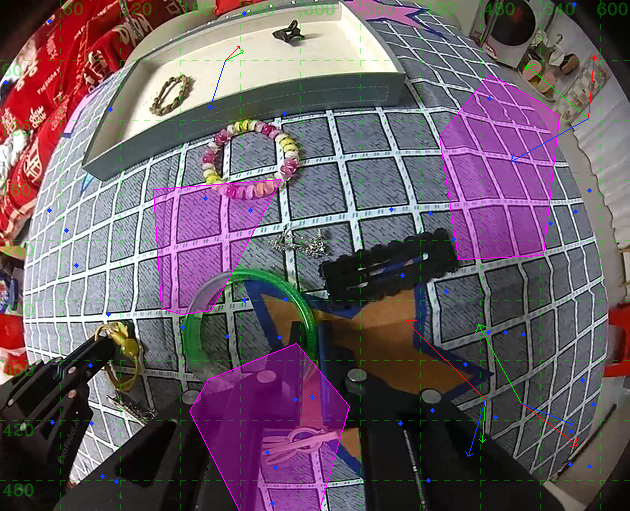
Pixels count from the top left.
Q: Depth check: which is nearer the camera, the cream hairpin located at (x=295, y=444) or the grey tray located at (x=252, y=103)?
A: cream hairpin
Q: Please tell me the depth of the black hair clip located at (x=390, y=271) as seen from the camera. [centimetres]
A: 12.5
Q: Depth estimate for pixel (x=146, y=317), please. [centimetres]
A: 13.7
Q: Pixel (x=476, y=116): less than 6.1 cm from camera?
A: no
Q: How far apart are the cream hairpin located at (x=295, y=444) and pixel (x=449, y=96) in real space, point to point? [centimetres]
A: 29.5
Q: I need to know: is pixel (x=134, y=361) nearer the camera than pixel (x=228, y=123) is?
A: yes
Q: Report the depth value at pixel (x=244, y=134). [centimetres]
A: 15.6
